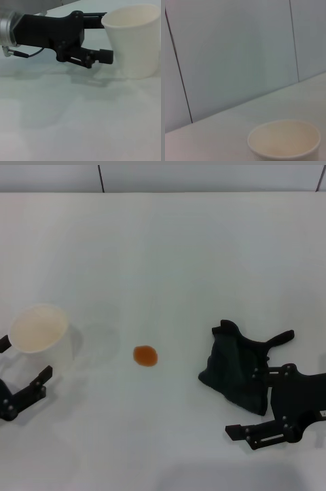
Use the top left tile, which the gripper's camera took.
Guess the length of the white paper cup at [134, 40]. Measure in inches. About 3.9in.
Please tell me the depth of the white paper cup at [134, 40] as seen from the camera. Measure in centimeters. About 36.3cm.
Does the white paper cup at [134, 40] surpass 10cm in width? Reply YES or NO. NO.
